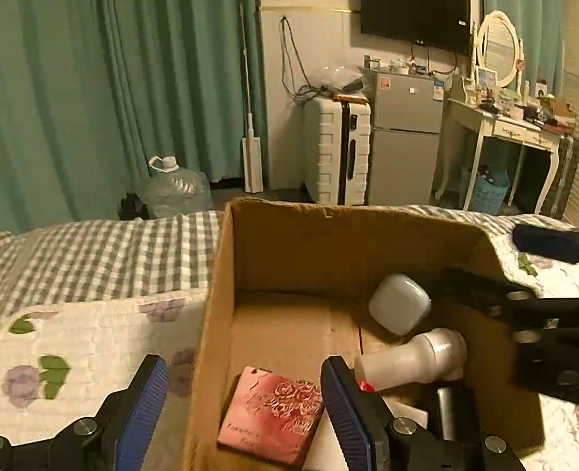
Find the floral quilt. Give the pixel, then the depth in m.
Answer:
[83, 350], 0.243 m

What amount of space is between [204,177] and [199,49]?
0.843m

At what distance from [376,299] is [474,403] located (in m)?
0.131

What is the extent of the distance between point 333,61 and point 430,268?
5.978ft

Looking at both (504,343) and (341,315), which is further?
(341,315)

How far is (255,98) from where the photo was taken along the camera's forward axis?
1.904m

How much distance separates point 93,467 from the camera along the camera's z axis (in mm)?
53

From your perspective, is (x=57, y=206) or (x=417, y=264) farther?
(x=57, y=206)

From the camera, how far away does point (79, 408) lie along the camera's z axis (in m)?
0.202

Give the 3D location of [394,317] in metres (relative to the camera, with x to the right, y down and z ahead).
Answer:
(0.095, 0.070, 0.278)

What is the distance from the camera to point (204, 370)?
15.3cm

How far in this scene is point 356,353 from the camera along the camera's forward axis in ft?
0.896

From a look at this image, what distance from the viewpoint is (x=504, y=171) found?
6.188 feet

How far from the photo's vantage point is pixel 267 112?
6.332 ft

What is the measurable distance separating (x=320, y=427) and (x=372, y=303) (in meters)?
0.124

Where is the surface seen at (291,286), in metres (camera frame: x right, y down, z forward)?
(0.002, 0.046, 0.301)

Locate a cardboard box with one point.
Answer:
(212, 340)

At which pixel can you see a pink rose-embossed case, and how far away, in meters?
(270, 416), 0.221 meters

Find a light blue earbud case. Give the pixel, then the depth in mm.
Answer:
(399, 302), 275 mm

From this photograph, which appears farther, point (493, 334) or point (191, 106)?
point (191, 106)

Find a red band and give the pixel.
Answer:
(366, 388)

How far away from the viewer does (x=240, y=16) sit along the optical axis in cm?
165.9
